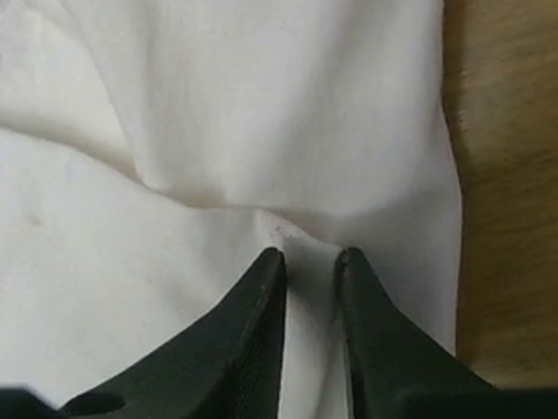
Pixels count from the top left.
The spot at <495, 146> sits fourteen centimetres from the camera.
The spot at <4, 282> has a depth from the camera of nineteen centimetres.
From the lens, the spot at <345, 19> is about fourteen centimetres away.
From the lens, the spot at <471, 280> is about fifteen centimetres away.
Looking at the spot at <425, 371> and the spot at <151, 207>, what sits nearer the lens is the spot at <425, 371>.
